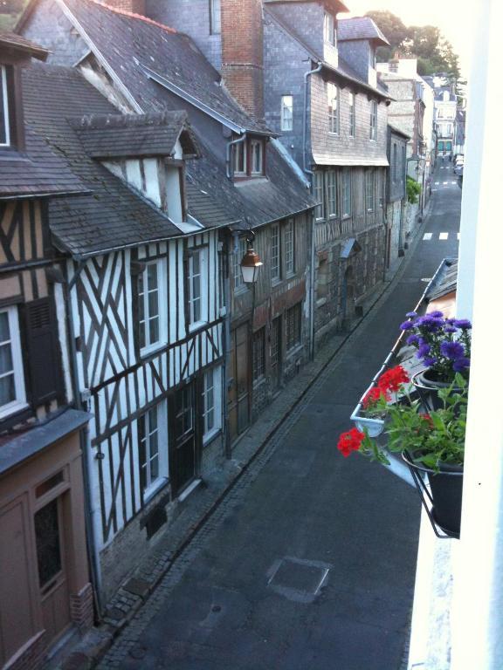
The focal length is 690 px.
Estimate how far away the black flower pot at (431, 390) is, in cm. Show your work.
Edges: (412, 379), (442, 400)
Physical span ≈ 21.2 cm
Span in pixels = √((442 - 412)² + (400 - 379)²) = 37 px
Depth = focal length · physical span / span in pixels = 690 · 21.2 / 37 = 395.4 cm
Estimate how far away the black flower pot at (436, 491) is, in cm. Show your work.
Edges: (405, 454), (441, 538)
Physical span ≈ 41.4 cm
Span in pixels = √((441 - 405)² + (538 - 454)²) = 91 px
Depth = focal length · physical span / span in pixels = 690 · 41.4 / 91 = 313.9 cm
